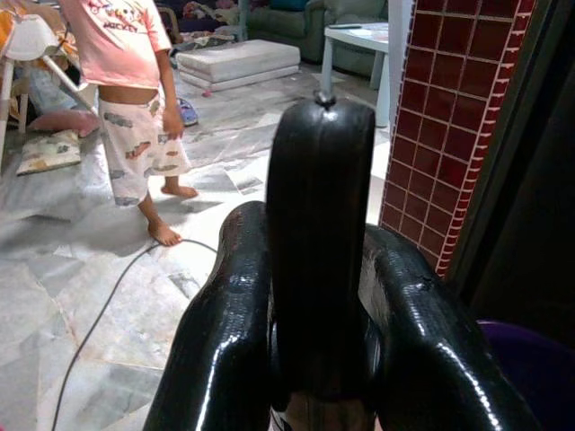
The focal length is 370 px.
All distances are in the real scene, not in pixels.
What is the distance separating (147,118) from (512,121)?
0.949m

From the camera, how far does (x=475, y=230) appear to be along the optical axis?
691mm

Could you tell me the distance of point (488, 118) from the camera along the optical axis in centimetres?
52.5

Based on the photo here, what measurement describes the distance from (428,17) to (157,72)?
79.9 cm

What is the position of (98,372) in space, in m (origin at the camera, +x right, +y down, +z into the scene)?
(-0.485, 0.395, 0.904)

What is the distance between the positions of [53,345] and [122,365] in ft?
0.698

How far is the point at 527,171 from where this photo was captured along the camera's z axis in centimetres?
62.6

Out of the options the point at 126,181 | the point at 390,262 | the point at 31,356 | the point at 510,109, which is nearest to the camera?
the point at 390,262

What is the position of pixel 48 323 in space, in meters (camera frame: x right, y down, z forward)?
(-0.679, 0.305, 1.008)

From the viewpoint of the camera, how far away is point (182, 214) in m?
1.402

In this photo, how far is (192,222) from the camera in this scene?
1.361 meters

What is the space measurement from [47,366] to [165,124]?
0.750 meters

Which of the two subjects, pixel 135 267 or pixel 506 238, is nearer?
pixel 506 238

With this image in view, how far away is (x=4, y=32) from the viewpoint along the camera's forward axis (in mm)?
1476

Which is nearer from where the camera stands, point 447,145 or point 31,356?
point 447,145

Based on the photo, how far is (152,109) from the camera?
43.10 inches

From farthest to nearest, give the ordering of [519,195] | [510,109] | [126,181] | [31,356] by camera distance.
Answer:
[126,181] > [31,356] > [519,195] > [510,109]

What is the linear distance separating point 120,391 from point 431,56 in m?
0.972

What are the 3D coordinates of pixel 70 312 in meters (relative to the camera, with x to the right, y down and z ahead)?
(-0.637, 0.281, 1.039)

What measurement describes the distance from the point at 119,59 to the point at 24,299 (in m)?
0.757

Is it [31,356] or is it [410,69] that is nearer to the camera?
[410,69]

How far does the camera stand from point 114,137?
1.058m

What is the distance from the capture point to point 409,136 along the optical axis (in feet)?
2.121
